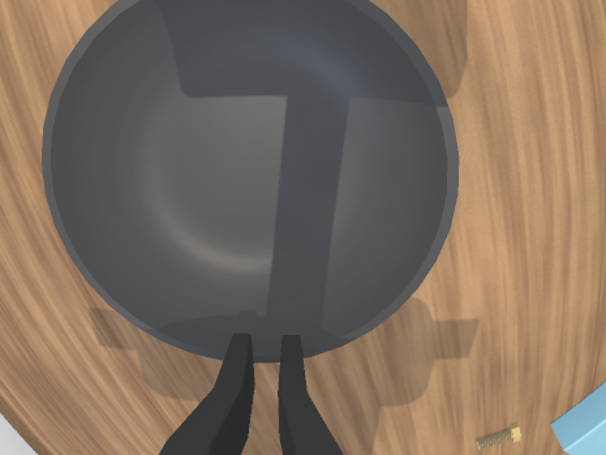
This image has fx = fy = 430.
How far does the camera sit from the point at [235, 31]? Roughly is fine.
It's about 10 centimetres away.

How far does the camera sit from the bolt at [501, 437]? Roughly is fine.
It's about 17 centimetres away.

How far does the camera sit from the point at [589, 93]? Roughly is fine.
It's about 11 centimetres away.

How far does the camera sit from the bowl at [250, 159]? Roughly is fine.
It's about 12 centimetres away.

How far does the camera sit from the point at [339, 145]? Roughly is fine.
It's about 12 centimetres away.

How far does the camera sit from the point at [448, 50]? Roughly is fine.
It's about 11 centimetres away.

